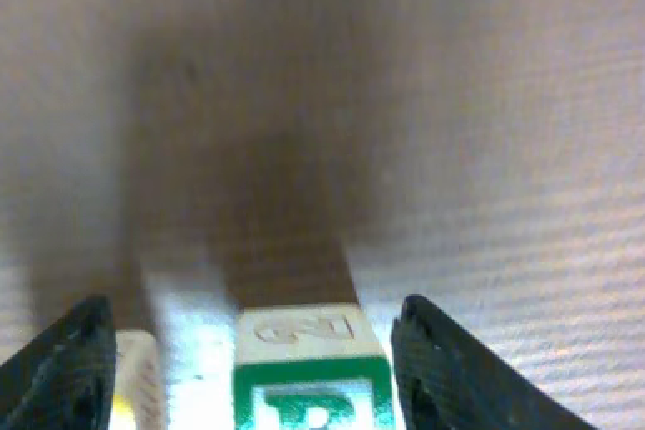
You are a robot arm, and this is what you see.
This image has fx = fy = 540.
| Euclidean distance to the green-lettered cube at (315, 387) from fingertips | 19 mm. |
